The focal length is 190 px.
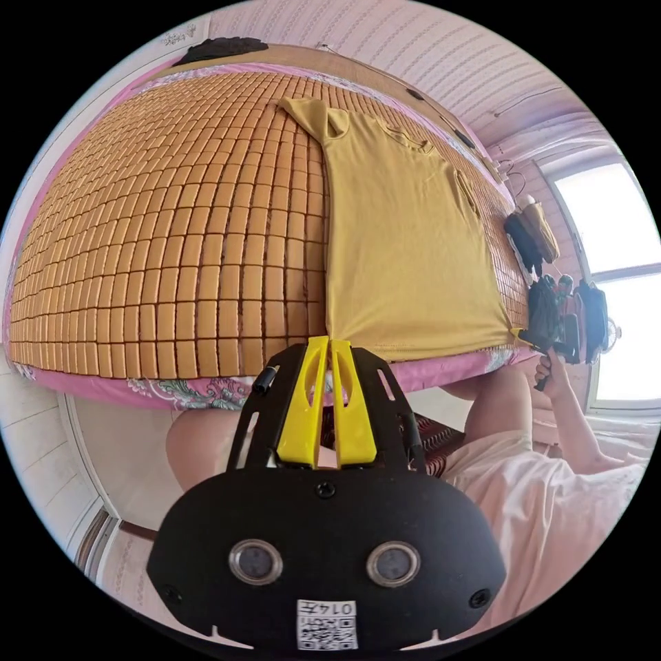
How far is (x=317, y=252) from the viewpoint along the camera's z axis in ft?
0.807

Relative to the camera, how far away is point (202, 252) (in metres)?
0.179

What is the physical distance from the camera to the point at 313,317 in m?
0.240

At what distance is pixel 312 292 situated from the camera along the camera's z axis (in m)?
0.241
